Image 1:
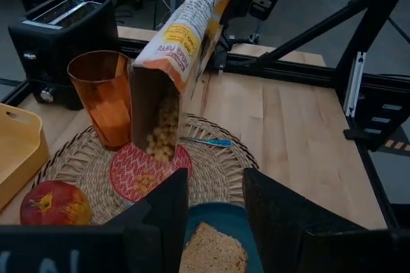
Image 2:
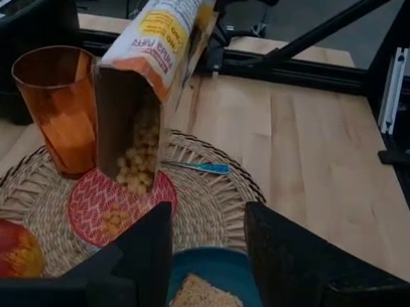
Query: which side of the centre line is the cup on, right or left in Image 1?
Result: left
